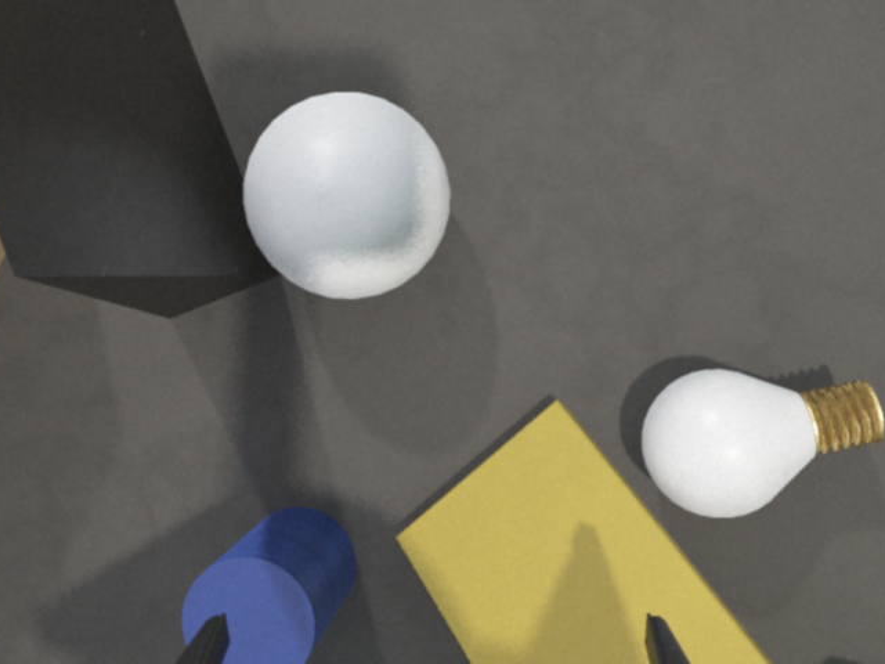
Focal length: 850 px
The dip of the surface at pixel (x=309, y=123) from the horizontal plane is 37 deg.
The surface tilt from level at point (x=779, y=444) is 33 deg.
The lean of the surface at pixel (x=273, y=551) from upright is 0 deg.
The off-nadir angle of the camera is 8 deg.
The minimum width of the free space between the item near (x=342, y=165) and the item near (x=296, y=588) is 5.3 centimetres.
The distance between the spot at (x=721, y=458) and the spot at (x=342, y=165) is 9.2 centimetres.
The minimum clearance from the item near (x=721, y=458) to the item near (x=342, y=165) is 5.7 centimetres.
